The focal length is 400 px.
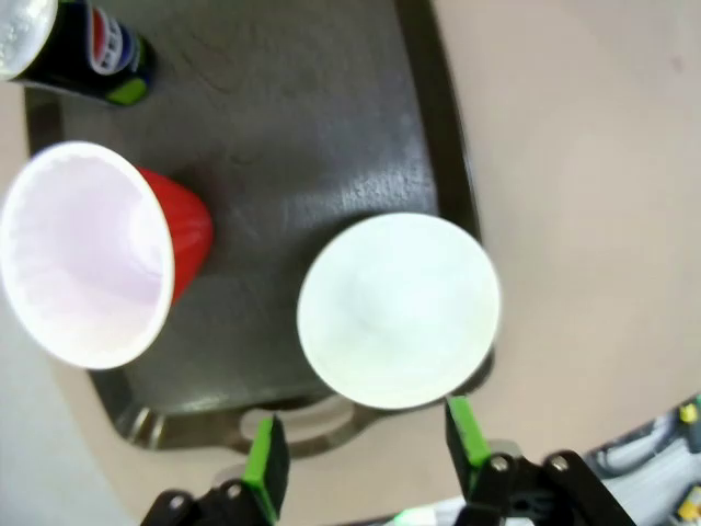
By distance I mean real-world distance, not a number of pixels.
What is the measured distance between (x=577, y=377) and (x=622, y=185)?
0.16 metres

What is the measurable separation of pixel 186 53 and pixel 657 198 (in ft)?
1.25

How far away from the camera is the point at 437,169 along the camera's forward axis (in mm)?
244

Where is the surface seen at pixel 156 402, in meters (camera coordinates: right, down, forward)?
(-0.151, 0.104, 0.271)

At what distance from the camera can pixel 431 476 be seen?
0.30 m

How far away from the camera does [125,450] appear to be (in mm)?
282

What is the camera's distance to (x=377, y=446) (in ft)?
0.96

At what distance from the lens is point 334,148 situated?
24.0 centimetres

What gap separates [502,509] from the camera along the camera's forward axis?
77 millimetres

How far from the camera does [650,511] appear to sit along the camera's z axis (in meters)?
0.56

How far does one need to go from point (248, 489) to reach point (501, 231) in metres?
0.23

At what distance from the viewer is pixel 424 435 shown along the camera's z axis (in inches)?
11.49

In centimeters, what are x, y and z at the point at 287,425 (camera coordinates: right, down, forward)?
(-4.6, 11.4, 27.1)

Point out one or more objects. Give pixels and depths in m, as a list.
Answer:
- dark can (77, 49): 0.135 m

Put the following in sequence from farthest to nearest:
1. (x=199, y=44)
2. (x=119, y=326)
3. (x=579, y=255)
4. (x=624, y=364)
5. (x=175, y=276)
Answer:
1. (x=624, y=364)
2. (x=579, y=255)
3. (x=199, y=44)
4. (x=119, y=326)
5. (x=175, y=276)

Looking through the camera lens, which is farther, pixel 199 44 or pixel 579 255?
pixel 579 255

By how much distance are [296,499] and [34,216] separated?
0.29 meters

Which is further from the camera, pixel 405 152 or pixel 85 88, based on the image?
pixel 405 152
